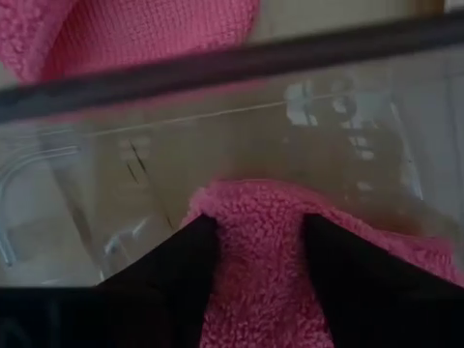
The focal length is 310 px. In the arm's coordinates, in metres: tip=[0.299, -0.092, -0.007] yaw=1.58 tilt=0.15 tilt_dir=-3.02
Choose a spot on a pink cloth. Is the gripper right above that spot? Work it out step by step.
Pink cloth: pixel (55, 39)
Going straight down, the gripper lands at: (266, 231)
Error right in the picture ~ -0.057 m
Error up in the picture ~ 0.061 m
Picture right, in the arm's axes = (cos(yaw), sin(yaw)) = (cos(1.58), sin(1.58)) = (-0.009, 1.000)
Picture up, in the arm's axes = (-sin(yaw), cos(yaw)) = (-1.000, -0.009)
Move = error right * picture right + error up * picture up = -0.057 * (-0.009, 1.000) + 0.061 * (-1.000, -0.009) = (-0.060, -0.058) m
Target = tip + move = (0.299, -0.092) + (-0.060, -0.058) = (0.239, -0.150) m
Length of the move = sqrt((-0.060)**2 + (-0.058)**2) = 0.083 m
Lined up (within 0.02 m)? 0.083 >= 0.02, so no
